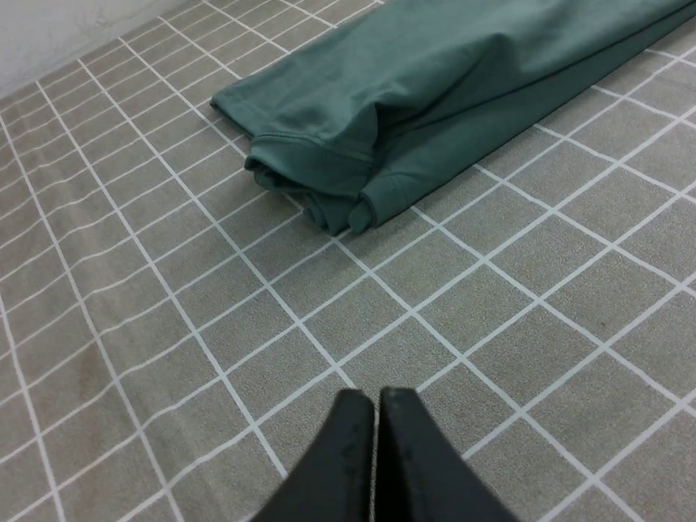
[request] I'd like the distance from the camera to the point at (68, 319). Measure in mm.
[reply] 418 millimetres
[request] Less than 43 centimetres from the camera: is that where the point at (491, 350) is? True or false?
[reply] true
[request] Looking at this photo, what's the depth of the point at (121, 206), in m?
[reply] 0.496 metres
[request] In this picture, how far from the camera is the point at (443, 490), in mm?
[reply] 81 millimetres
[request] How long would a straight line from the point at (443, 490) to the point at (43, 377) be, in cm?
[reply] 36.3 centimetres
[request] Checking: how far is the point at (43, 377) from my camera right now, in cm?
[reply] 38.9 centimetres
